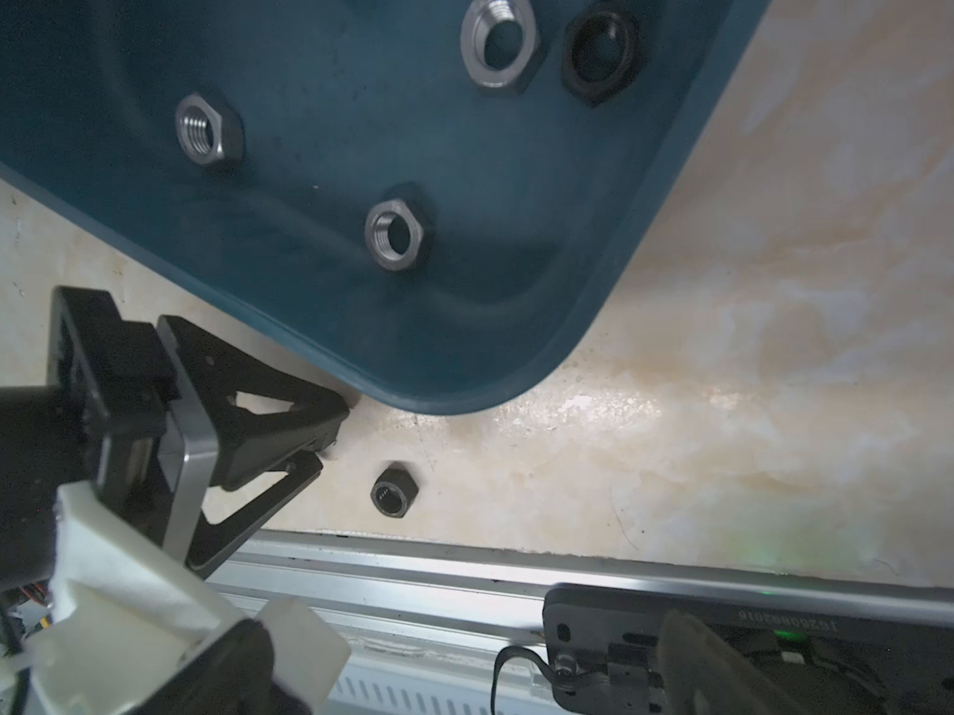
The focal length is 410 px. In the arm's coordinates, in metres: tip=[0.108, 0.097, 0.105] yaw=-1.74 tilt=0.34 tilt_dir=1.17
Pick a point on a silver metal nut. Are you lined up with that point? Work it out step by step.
Silver metal nut: pixel (505, 82)
Going straight down, the gripper lands at: (545, 426)
Offset right in the picture: about -0.019 m
Offset up in the picture: about 0.118 m
Picture right, in the arm's axes = (cos(yaw), sin(yaw)) = (cos(-1.74), sin(-1.74)) = (-0.168, -0.986)
Picture up, in the arm's axes = (-sin(yaw), cos(yaw)) = (0.986, -0.168)
Move = offset right * picture right + offset up * picture up = -0.019 * (-0.168, -0.986) + 0.118 * (0.986, -0.168) = (0.120, -0.001) m
New position = tip + move = (0.108, 0.097) + (0.120, -0.001) = (0.228, 0.096) m
Distance to move = sqrt(0.120^2 + (-0.001)^2) = 0.120 m
Lined up (within 0.02 m)? 0.120 >= 0.02, so no
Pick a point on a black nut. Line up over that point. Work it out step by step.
Black nut: pixel (595, 74)
Going straight down, the gripper lands at: (545, 426)
Offset right in the picture: about 0.008 m
Offset up in the picture: about 0.119 m
Picture right, in the arm's axes = (cos(yaw), sin(yaw)) = (cos(-1.74), sin(-1.74)) = (-0.168, -0.986)
Picture up, in the arm's axes = (-sin(yaw), cos(yaw)) = (0.986, -0.168)
Move = offset right * picture right + offset up * picture up = 0.008 * (-0.168, -0.986) + 0.119 * (0.986, -0.168) = (0.116, -0.028) m
New position = tip + move = (0.108, 0.097) + (0.116, -0.028) = (0.224, 0.069) m
Distance to move = sqrt(0.116^2 + (-0.028)^2) = 0.119 m
Lined up before the move (within 0.02 m)? 0.119 >= 0.02, so no
